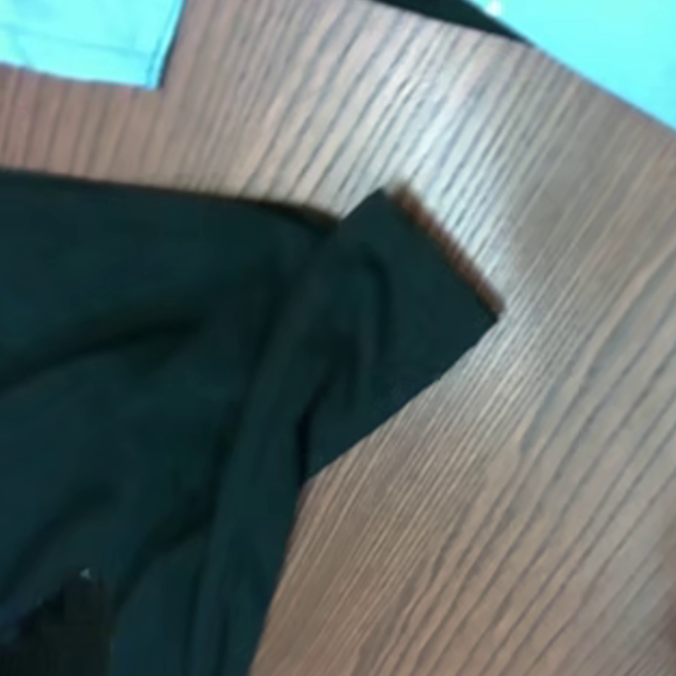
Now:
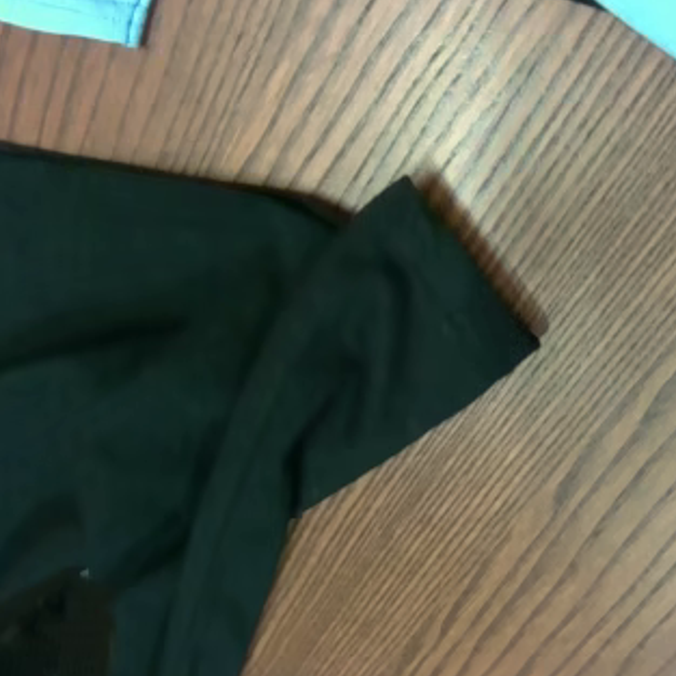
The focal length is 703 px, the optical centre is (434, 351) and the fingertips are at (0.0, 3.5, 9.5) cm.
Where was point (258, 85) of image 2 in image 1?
[258, 115]
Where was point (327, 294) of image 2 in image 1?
[321, 289]
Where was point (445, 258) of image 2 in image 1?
[417, 251]
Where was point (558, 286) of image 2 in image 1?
[511, 268]
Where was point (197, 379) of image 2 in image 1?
[215, 366]
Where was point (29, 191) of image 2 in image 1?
[64, 214]
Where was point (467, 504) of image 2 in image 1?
[447, 458]
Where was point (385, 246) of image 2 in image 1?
[367, 245]
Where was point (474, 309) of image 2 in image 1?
[443, 293]
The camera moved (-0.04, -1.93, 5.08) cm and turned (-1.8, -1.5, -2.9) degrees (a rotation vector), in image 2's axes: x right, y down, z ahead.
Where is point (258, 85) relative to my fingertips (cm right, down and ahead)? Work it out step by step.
Same point in image 1: (258, 115)
Lens distortion: small
With the camera's turn undone = (258, 115) rotated by (1.8, 1.5, 2.9) degrees = (288, 83)
Disparity in x = 288 - 258 = 30 px
Pixels from centre = 288 - 434 = -146 px
Depth = (focal length · move right - pixels from centre · move ahead) / disparity = (703 · (-0.04) - (-146) · 5.08) / 30 = (-28.12 - (-741.68)) / 30 = 713.56 / 30 = 23.8 cm
Right of the camera = (x - centre x) · depth / focal length = (258 - 434) · 23.8 / 703 = -6.0 cm
Down from the camera = (y - centre y) · depth / focal length = (85 - 351) · 23.8 / 703 = -9.0 cm
Offset = (right, down, depth) - fingertips = (-6.0, -9.0, 23.8) - (0.0, 3.5, 9.5) = (-6.0, -12.5, 14.3) cm
Between the fingers? no
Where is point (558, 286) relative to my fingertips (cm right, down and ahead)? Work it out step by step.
Same point in image 1: (511, 268)
Lens distortion: small
With the camera's turn undone = (511, 268) rotated by (1.8, 1.5, 2.9) degrees = (535, 250)
Disparity in y = 250 - 286 = -36 px
Pixels from centre = 250 - 351 = -101 px
Depth = (focal length · move down - pixels from centre · move ahead) / disparity = (703 · (-1.93) - (-101) · 5.08) / (-36) = (-1356.79 - (-513.08)) / (-36) = -843.71 / (-36) = 23.4 cm
Right of the camera = (x - centre x) · depth / focal length = (558 - 434) · 23.4 / 703 = 4.1 cm
Down from the camera = (y - centre y) · depth / focal length = (286 - 351) · 23.4 / 703 = -2.2 cm
Offset = (right, down, depth) - fingertips = (4.1, -2.2, 23.4) - (0.0, 3.5, 9.5) = (4.1, -5.7, 13.9) cm
Between the fingers? no
